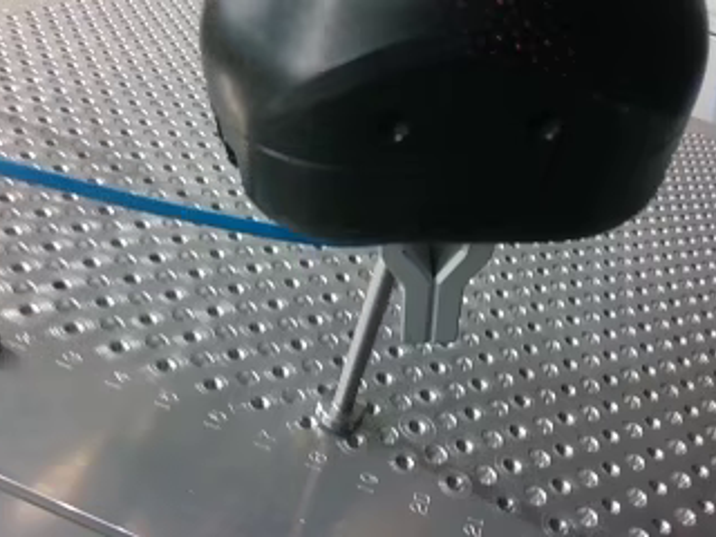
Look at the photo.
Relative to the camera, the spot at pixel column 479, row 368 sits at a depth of 12.2 in.
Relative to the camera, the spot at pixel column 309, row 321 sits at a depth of 12.2 in.
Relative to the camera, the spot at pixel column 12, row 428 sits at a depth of 8.9 in.
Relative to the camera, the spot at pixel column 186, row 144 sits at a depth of 16.6 in.
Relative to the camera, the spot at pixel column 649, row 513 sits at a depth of 10.3 in.
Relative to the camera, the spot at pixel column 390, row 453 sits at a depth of 10.1 in.
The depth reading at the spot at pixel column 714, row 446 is 11.9 in.
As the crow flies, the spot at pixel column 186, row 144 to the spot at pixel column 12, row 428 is 9.2 in.
